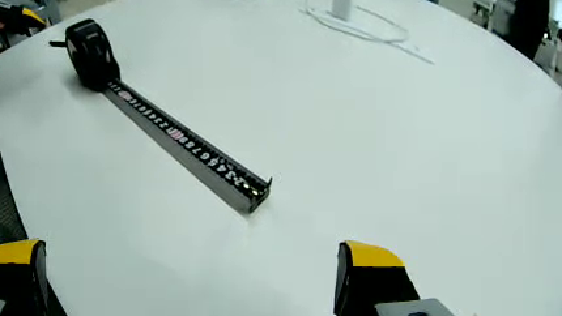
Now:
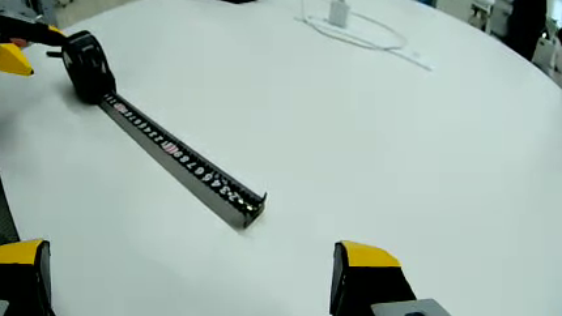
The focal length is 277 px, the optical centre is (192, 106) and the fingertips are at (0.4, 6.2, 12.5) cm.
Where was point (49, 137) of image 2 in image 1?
[52, 125]
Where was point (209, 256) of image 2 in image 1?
[215, 242]
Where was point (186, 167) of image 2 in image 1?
[191, 153]
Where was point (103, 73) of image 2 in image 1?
[108, 61]
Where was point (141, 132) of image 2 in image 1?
[146, 119]
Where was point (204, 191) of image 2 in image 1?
[210, 176]
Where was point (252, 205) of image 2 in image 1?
[258, 190]
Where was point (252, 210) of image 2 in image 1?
[258, 195]
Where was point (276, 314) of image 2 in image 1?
[279, 305]
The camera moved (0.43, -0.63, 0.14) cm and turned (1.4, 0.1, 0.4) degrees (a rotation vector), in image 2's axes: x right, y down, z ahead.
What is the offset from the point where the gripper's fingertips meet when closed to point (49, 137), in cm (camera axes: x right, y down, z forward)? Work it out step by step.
Same point in image 1: (52, 125)
Lens distortion: too large to triangulate
Estimated depth ≈ 29.3 cm
Right of the camera ≈ -16.8 cm
Down from the camera ≈ 3.6 cm
From the fingertips = (right, down, depth) - fingertips = (-16.8, 3.6, 29.3) - (0.4, 6.2, 12.5) = (-17.2, -2.6, 16.8) cm
If I closed now, would that point be between the fingertips? no
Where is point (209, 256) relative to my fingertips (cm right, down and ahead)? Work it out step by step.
Same point in image 1: (215, 242)
Lens distortion: too large to triangulate
Estimated depth ≈ 17.9 cm
Right of the camera ≈ 1.3 cm
Down from the camera ≈ 10.8 cm
From the fingertips = (right, down, depth) - fingertips = (1.3, 10.8, 17.9) - (0.4, 6.2, 12.5) = (0.9, 4.6, 5.4) cm
If I closed now, would that point be between the fingertips? no
